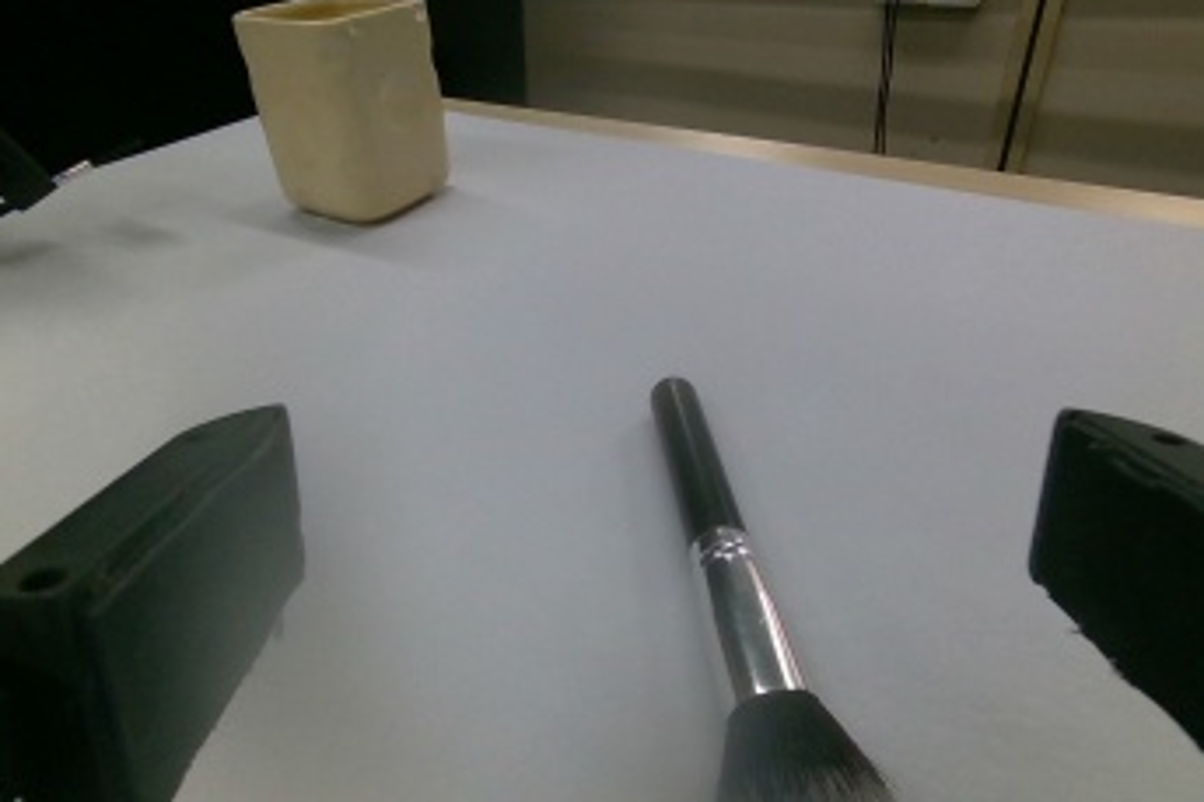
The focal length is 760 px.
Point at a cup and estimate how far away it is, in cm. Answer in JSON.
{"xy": [334, 47], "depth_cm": 37.4}
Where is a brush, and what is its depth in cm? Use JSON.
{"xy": [792, 758], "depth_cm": 14.2}
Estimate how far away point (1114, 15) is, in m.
1.214
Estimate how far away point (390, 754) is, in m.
0.172
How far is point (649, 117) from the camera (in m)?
1.683
